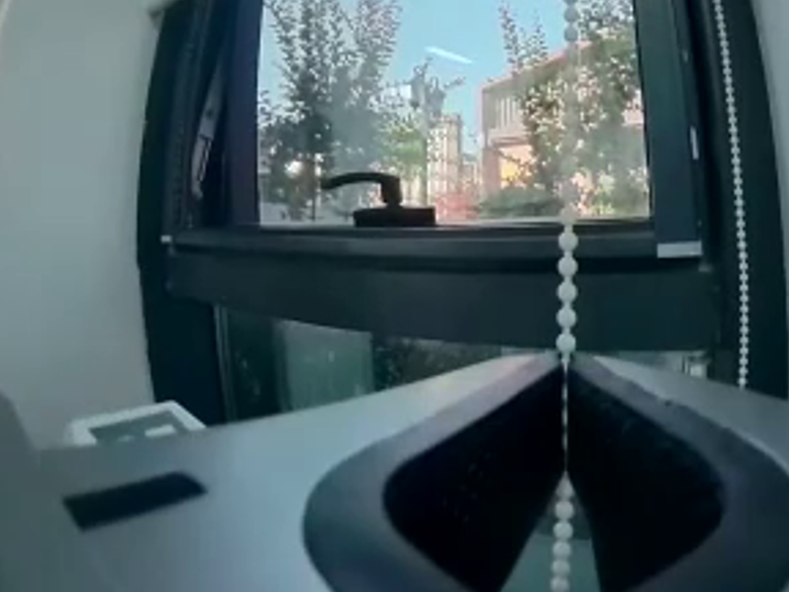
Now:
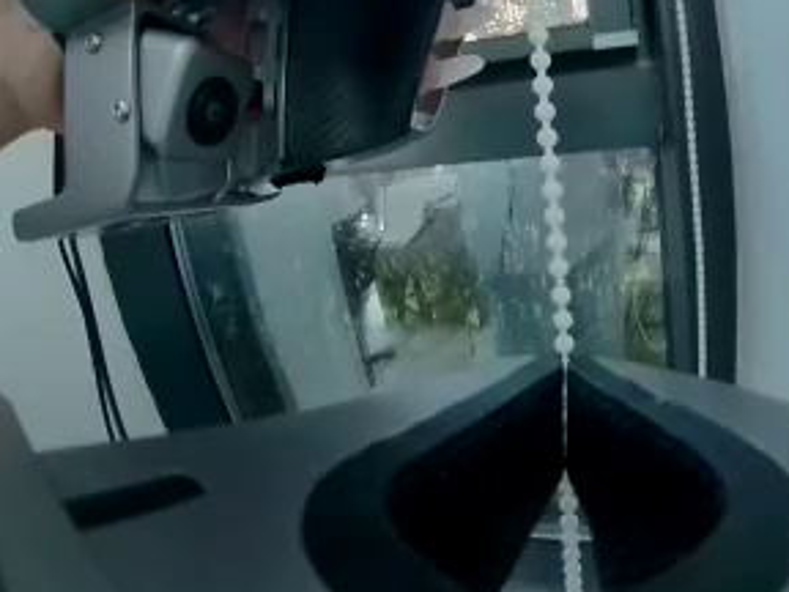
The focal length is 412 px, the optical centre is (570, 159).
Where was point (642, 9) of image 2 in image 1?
[706, 210]
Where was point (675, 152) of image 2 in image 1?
[730, 358]
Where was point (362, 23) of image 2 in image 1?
moved
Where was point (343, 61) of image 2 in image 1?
moved
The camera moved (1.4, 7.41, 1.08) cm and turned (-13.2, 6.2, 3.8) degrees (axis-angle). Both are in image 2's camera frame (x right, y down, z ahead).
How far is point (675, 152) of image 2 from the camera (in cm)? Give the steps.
Match in image 1: (730, 358)
Lens distortion: too large to triangulate
Depth ≈ 29.1 cm
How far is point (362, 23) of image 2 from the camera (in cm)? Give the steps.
Match in image 1: it moved, so can't triangulate
Depth ≈ 10.9 cm
